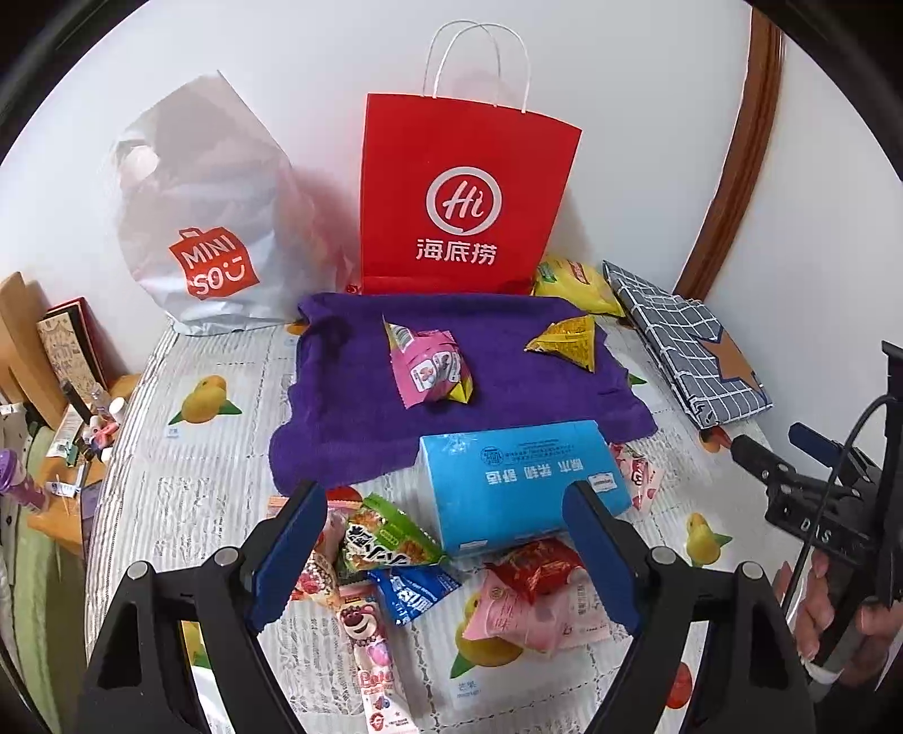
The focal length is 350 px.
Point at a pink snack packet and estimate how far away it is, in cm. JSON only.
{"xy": [428, 363], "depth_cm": 29.4}
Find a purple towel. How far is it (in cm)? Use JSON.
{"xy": [349, 429], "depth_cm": 27.8}
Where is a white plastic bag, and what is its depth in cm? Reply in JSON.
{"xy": [214, 217], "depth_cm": 24.2}
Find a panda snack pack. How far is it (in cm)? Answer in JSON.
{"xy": [377, 663], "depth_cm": 16.2}
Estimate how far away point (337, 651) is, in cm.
18.0
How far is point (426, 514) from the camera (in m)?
0.237
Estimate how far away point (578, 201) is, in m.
0.476
